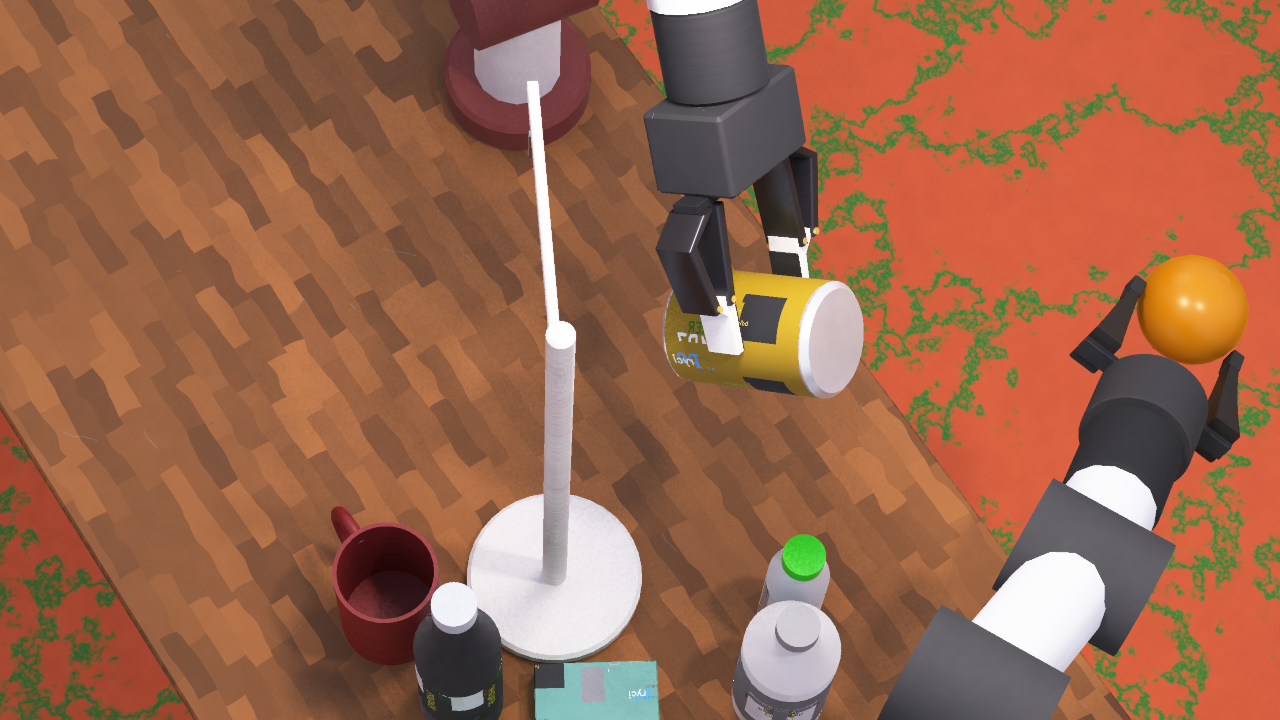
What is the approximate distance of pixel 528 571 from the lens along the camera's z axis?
6.662 ft

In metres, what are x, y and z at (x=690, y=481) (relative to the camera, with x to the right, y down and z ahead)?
(0.038, 0.091, 2.077)

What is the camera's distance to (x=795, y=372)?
170.6 centimetres

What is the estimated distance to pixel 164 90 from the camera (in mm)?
2187

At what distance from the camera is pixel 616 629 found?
6.615 ft

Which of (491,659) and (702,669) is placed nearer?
(491,659)

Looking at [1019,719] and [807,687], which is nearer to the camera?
[1019,719]

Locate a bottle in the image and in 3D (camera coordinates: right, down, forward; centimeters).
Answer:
(786,663), at (10.0, 20.6, 187.9)

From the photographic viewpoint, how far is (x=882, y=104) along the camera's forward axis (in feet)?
9.84

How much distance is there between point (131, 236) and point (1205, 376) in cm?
124.4

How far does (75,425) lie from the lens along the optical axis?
2076mm

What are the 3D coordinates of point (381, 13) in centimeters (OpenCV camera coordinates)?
(-20.8, -27.8, 222.1)

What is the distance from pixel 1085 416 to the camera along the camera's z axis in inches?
74.91

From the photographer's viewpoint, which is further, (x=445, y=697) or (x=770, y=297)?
(x=445, y=697)

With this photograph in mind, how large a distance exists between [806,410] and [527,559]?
0.806ft

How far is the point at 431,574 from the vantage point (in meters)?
1.99

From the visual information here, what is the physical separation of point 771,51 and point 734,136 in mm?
1383

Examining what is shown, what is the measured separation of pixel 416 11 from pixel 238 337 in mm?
313

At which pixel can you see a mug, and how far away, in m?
(382,586), 2.032 m
